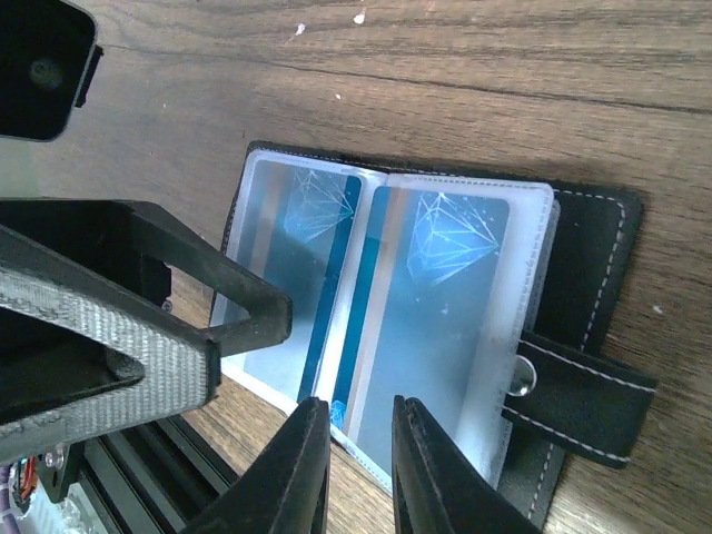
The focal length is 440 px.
> is the surface at (474, 418) more distant from the lens than the surface at (379, 71)
no
> Which of the surface at (102, 159) or the surface at (28, 427) is the shorter distance from the camera?
Weighing the surface at (102, 159) against the surface at (28, 427) for camera distance, the nearer is the surface at (28, 427).
> please estimate depth for the surface at (564, 317)
In meters, please. No need to be exact.
The estimated depth of the surface at (564, 317) from the camera is 0.11 m.
> How far is it from the surface at (379, 71) over to the surface at (102, 159) in meters? No need to be exact.
The distance from the surface at (379, 71) to the surface at (102, 159) is 0.23 m.
> Camera distance of the surface at (472, 144) in meters? No need to be exact.
The distance from the camera to the surface at (472, 144) is 0.14 m.
> Measure the straight-line distance from the surface at (28, 427) to the surface at (474, 418). In meters, please. No need to be exact.
Measured in 3D, the distance from the surface at (28, 427) to the surface at (474, 418) is 0.10 m.
> How far is the surface at (66, 115) from me, looking through this camera in meters? No need to be exact.
In this image, the depth of the surface at (66, 115) is roughly 0.14 m.
